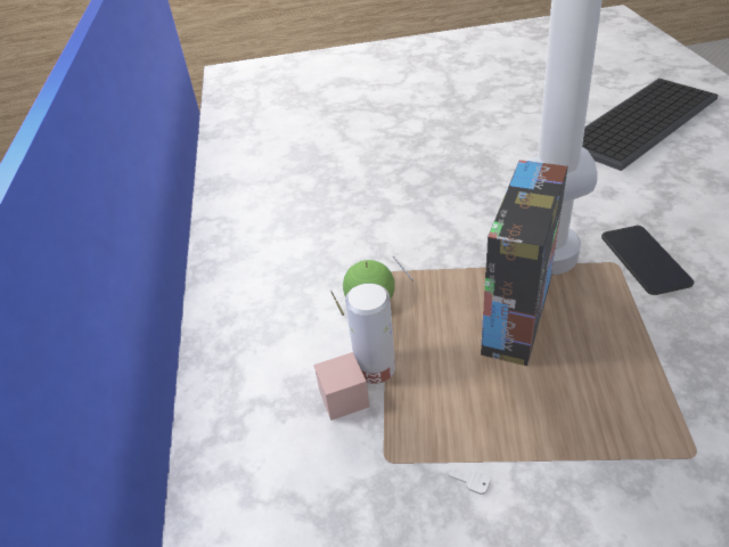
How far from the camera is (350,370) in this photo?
75.4 cm

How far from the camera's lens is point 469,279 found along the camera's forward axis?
93.2 centimetres

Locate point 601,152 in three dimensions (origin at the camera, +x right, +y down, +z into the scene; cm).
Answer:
(43.6, -22.3, 113.5)

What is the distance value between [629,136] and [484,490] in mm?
792

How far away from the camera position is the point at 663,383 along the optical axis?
0.762 m

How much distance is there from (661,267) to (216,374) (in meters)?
0.654

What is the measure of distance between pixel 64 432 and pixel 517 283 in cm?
49.8

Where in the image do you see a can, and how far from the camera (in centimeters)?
[371, 332], 73.1 centimeters

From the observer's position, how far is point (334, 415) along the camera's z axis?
0.759 m

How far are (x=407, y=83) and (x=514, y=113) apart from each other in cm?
28.5

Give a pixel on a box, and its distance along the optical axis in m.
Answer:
(521, 260), 0.692 m

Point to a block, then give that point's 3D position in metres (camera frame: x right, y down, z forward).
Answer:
[342,385], at (-0.026, 0.134, 0.738)

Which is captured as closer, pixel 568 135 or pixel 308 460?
pixel 308 460

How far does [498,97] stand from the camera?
1.368 m

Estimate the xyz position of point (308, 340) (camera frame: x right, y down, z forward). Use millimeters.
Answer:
(-79, 94, 868)

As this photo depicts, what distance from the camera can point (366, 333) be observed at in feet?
2.402

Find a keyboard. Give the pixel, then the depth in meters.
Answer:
(643, 122), 1.202 meters

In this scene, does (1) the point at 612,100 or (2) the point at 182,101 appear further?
(2) the point at 182,101

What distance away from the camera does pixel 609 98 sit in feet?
4.334

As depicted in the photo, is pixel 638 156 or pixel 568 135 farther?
pixel 638 156

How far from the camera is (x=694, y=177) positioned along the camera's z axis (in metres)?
1.081
